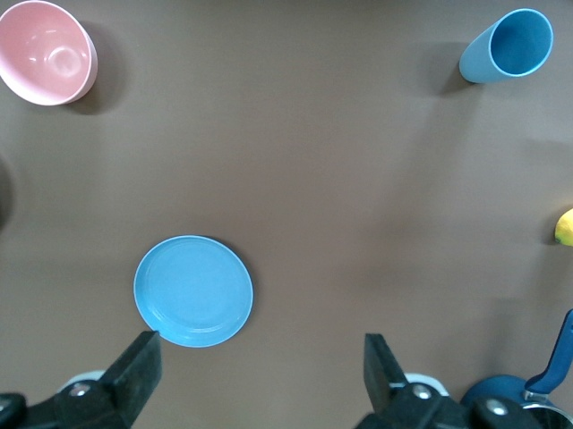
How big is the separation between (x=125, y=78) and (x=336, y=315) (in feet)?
1.690

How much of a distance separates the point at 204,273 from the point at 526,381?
608 mm

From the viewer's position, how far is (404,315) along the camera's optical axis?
0.600 meters

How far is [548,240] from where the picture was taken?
22.56 inches

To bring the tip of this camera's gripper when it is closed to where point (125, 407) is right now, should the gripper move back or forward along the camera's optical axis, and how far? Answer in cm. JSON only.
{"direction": "back", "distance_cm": 4.7}

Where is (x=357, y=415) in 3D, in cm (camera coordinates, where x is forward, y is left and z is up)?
(63.9, -12.8, -37.1)

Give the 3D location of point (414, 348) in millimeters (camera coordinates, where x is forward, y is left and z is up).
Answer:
(612, -224, -235)

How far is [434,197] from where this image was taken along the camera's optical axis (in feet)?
1.840

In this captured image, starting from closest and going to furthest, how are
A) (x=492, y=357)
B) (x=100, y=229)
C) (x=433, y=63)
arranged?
1. (x=433, y=63)
2. (x=100, y=229)
3. (x=492, y=357)

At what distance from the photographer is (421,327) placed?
1.982ft

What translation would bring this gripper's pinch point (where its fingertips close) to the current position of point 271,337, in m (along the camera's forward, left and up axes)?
(0.447, 0.019, -0.155)

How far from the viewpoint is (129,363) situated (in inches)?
4.78

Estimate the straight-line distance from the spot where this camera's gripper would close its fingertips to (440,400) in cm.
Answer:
8.4

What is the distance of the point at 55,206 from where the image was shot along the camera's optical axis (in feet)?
1.873

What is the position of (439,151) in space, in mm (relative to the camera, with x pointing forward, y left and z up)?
(547, -238, 102)

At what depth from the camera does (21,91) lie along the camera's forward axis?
0.498 m

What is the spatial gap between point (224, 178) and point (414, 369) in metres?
0.477

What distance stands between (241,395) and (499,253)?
519 millimetres

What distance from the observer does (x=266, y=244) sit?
22.79 inches

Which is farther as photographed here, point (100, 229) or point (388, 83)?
point (100, 229)

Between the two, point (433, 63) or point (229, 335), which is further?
point (229, 335)

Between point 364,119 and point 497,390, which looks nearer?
point 364,119

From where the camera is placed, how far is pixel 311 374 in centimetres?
62.3

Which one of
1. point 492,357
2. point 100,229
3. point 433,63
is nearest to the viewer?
point 433,63

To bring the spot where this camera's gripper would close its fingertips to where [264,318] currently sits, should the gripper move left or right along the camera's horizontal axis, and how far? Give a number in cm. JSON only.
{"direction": "left", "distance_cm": 3.1}

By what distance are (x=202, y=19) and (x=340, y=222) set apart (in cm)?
37.8
